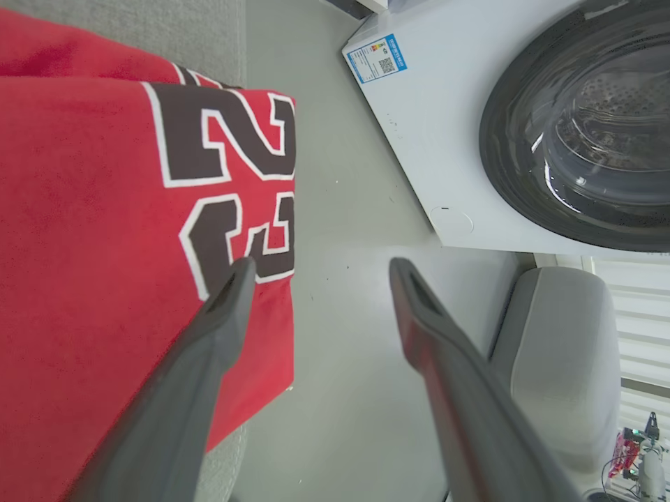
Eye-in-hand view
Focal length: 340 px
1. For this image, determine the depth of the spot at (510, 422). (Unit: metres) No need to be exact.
0.06m
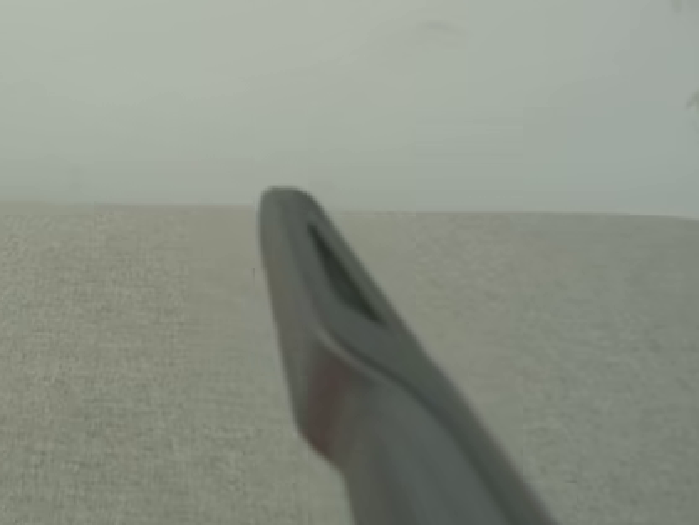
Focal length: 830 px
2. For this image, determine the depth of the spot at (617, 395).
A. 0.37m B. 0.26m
A
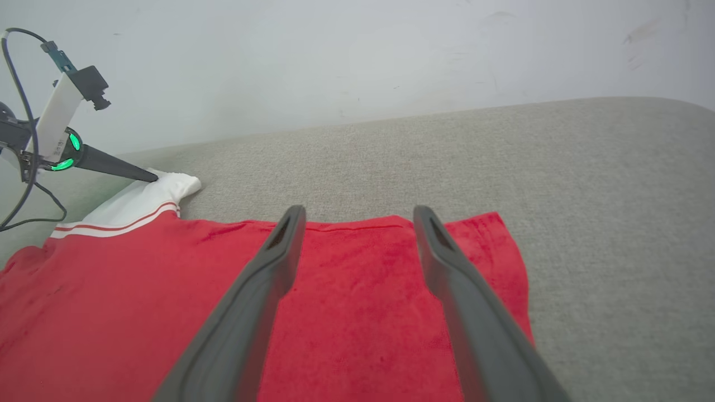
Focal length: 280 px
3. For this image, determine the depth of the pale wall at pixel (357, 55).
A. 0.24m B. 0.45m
B
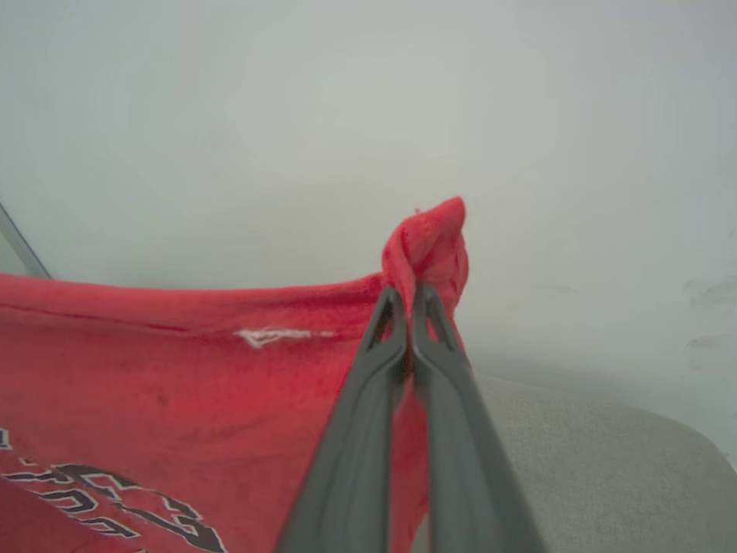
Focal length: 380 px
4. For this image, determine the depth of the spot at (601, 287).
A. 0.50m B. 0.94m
A
